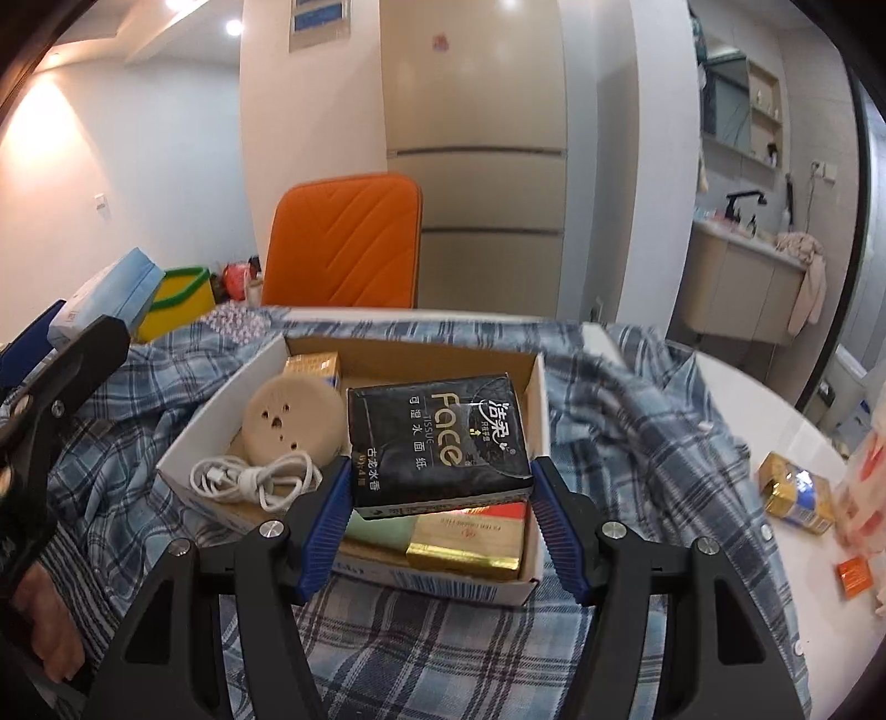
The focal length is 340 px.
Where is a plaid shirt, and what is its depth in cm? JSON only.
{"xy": [637, 421], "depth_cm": 21.2}
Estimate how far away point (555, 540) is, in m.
0.086
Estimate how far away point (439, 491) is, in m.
0.110
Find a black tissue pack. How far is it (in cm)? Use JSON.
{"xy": [438, 443], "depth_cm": 11.7}
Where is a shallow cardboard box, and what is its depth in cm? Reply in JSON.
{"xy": [540, 388], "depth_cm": 22.8}
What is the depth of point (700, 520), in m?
0.146
